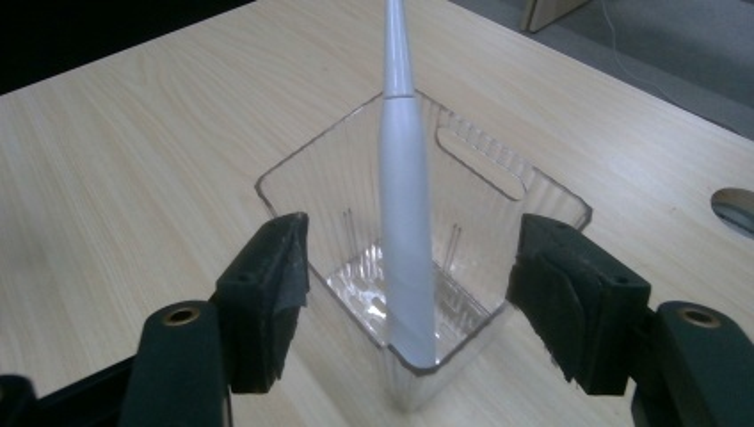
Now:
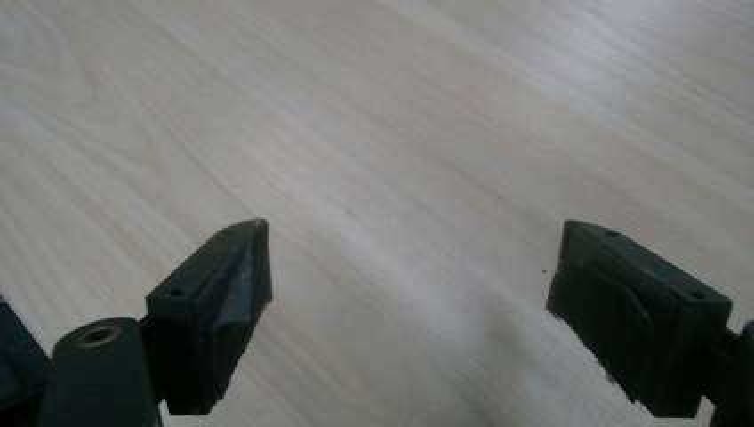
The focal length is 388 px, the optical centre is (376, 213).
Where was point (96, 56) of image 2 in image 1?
out of view
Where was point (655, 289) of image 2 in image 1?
on the gripper
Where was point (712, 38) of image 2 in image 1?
out of view
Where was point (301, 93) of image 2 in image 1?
out of view
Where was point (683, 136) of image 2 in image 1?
out of view
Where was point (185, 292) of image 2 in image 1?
on the gripper
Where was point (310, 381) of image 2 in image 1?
out of view
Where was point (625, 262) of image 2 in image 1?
on the gripper
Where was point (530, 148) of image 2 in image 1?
out of view
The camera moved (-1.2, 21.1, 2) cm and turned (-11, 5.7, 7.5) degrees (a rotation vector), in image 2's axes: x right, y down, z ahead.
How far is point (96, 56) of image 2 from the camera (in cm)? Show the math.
Match in image 1: out of view, so can't triangulate
Depth by eye ≈ 17.5 cm
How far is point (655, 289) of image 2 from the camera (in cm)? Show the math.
Match in image 1: it moves with the camera, so can't triangulate
Depth by eye ≈ 6.8 cm
